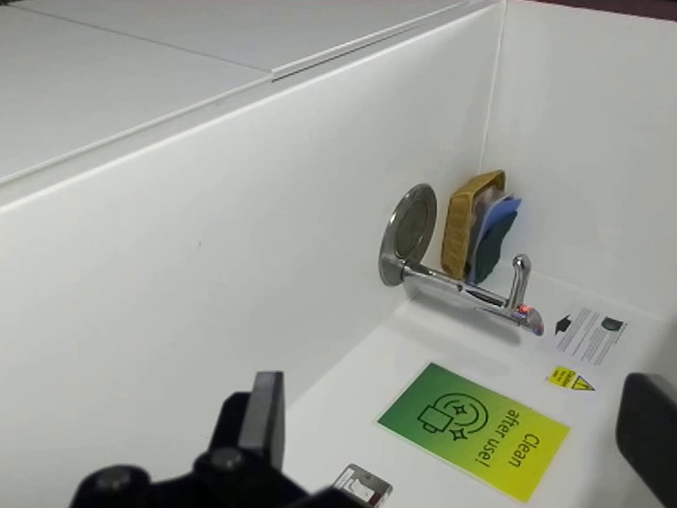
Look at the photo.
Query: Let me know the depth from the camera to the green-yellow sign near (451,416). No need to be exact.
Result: ~114 centimetres.
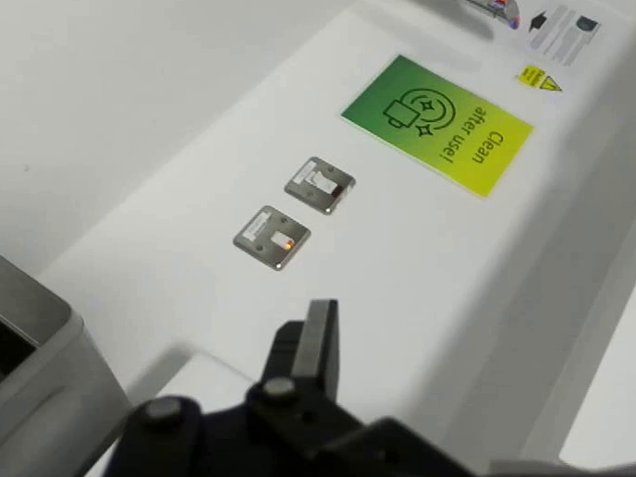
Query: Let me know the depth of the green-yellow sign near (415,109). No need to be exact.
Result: ~113 centimetres.
